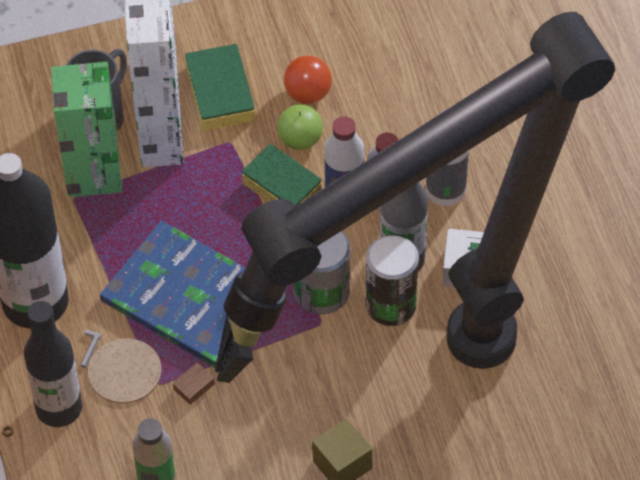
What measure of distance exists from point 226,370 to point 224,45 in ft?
2.227

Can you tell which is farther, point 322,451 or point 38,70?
point 38,70

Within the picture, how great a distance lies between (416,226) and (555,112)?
0.414 m

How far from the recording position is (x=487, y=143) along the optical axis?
3413 mm

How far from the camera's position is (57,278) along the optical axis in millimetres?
3199

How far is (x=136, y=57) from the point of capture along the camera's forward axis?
319.2 centimetres

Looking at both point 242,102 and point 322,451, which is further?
point 242,102

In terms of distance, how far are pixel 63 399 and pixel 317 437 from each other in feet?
1.048

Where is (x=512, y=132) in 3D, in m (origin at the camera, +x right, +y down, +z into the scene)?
(0.262, -0.146, 3.423)

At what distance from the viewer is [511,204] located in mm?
2972

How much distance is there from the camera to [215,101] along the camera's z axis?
3417 mm

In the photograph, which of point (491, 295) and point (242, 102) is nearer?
point (491, 295)

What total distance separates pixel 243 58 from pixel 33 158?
328mm

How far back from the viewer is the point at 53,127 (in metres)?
3.434

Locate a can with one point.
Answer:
[327, 278]

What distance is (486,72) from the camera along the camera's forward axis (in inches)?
136.98

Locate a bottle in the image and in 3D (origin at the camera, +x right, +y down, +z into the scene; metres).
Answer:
(51, 369), at (-0.327, 0.158, 3.061)

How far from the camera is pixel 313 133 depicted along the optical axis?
11.066ft

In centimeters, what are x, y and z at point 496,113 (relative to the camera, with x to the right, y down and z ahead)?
(19.7, -14.1, 280.3)
